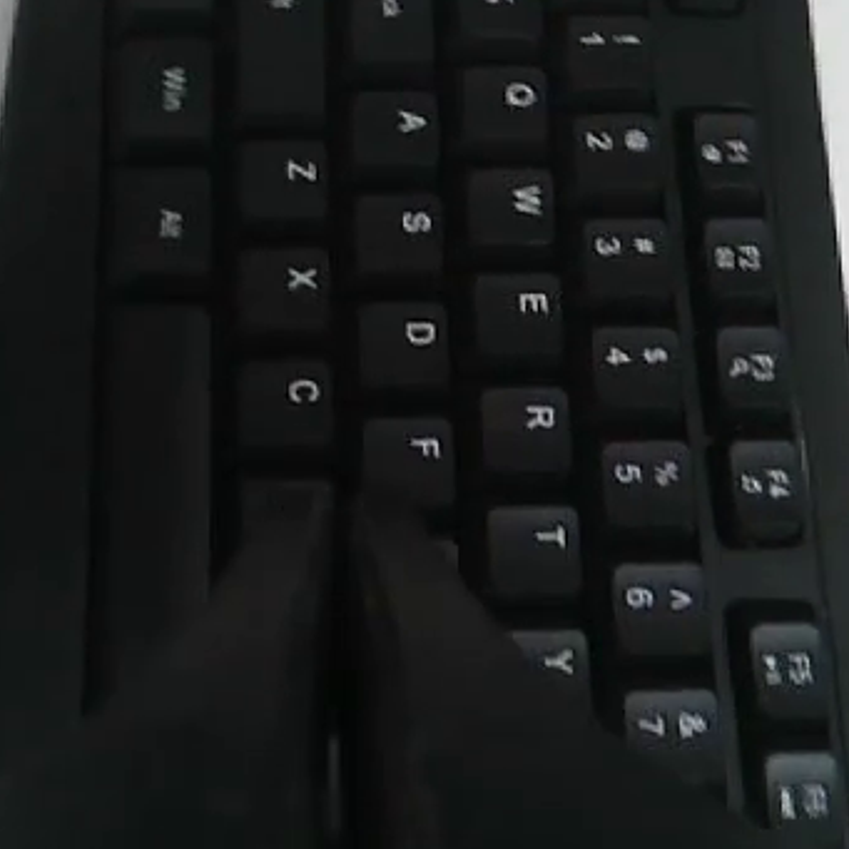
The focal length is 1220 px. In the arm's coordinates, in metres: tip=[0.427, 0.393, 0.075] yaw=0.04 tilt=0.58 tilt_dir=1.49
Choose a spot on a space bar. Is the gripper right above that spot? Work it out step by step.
Space bar: pixel (155, 426)
Going straight down, the gripper lands at: (280, 614)
Error right in the image ≈ -0.021 m
Error up in the image ≈ 0.029 m
Image right, in the arm's axes = (cos(yaw), sin(yaw)) = (cos(0.04), sin(0.04)) = (0.999, 0.040)
Image up, in the arm's axes = (-sin(yaw), cos(yaw)) = (-0.040, 0.999)
Move = error right × image right + error up × image up = -0.021 × (0.999, 0.040) + 0.029 × (-0.040, 0.999) = (-0.022, 0.028) m
New position = tip + move = (0.427, 0.393) + (-0.022, 0.028) = (0.405, 0.421) m
Length of the move = √((-0.022)² + 0.028²) = 0.036 m
Lined up (within 0.02 m)? 0.036 ≥ 0.02, so no
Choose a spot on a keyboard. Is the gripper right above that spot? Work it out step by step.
Keyboard: pixel (426, 200)
Going straight down, the gripper lands at: (280, 614)
Error right in the image ≈ 0.022 m
Error up in the image ≈ 0.067 m
Image right, in the arm's axes = (cos(yaw), sin(yaw)) = (cos(0.04), sin(0.04)) = (0.999, 0.040)
Image up, in the arm's axes = (-sin(yaw), cos(yaw)) = (-0.040, 0.999)
Move = error right × image right + error up × image up = 0.022 × (0.999, 0.040) + 0.067 × (-0.040, 0.999) = (0.019, 0.068) m
New position = tip + move = (0.427, 0.393) + (0.019, 0.068) = (0.446, 0.461) m
Length of the move = √(0.019² + 0.068²) = 0.071 m
Lined up (within 0.02 m)? 0.071 ≥ 0.02, so no
